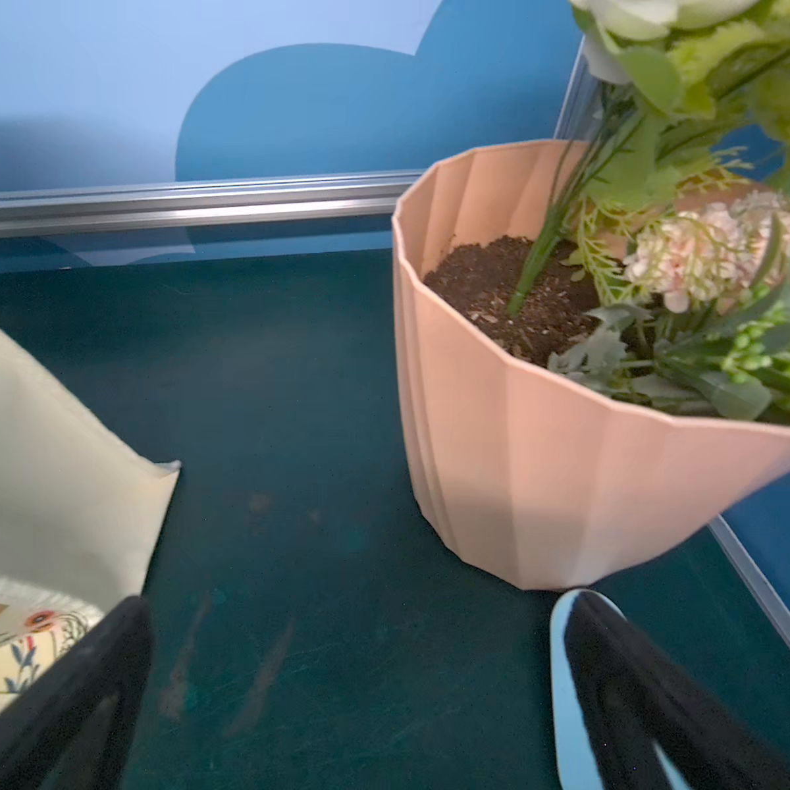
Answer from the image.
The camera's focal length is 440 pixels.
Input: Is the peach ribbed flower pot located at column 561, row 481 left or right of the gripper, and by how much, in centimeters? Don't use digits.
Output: Eight centimetres right
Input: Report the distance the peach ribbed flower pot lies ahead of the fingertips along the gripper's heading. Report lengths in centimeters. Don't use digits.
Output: Seven centimetres
